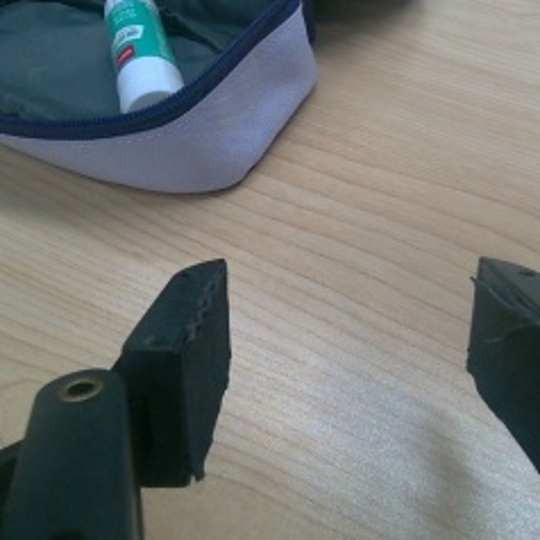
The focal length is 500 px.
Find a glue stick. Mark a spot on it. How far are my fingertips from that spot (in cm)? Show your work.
Where the fingertips would meet: at (349, 296), depth ≈ 11.2 cm
Glue stick: at (148, 76), depth ≈ 18.3 cm
Forward = object depth − fingertip depth = 18.3 − 11.2 = 7.1 cm
Right of the fingertips ≈ -6.9 cm
Down from the fingertips ≈ -7.8 cm
Straight-line distance = √(forward² + right² + down²) = √(7.1² + (-6.9)² + (-7.8)²) = 12.6 cm
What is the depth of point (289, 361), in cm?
14.3
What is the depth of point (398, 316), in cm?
14.9
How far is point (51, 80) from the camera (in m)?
0.23
